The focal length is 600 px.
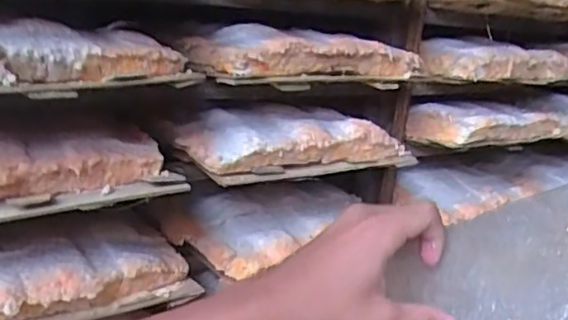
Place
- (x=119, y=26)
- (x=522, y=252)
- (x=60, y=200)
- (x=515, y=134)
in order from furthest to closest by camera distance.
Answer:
1. (x=515, y=134)
2. (x=119, y=26)
3. (x=60, y=200)
4. (x=522, y=252)

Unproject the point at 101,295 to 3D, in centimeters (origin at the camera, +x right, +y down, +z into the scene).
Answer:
(-14.4, 10.7, 47.5)

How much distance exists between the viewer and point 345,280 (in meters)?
0.321

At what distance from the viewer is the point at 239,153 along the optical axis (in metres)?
0.494

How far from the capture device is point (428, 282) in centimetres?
36.3

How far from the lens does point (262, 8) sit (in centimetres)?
53.6

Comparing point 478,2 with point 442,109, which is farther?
point 442,109

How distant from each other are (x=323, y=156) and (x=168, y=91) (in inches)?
5.81

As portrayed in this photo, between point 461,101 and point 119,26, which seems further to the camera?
point 461,101

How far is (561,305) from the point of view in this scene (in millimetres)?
289

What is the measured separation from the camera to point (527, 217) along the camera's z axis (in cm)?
30.4

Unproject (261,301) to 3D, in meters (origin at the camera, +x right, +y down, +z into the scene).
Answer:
(-0.012, 0.076, 0.324)

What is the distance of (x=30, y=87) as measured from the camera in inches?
14.75

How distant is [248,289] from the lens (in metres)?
0.332

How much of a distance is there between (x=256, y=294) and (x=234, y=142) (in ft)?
0.648

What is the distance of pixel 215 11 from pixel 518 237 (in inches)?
12.94

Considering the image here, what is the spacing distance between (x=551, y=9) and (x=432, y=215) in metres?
0.428

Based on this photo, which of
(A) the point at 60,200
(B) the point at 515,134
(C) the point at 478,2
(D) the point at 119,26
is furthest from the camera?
(B) the point at 515,134

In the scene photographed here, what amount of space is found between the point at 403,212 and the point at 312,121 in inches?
9.51

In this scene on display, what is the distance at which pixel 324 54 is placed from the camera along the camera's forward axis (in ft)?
1.655

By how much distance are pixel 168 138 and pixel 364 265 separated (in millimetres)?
279

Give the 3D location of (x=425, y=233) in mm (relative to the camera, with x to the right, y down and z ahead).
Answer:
(81, 42, 342)

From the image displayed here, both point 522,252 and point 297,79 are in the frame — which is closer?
point 522,252
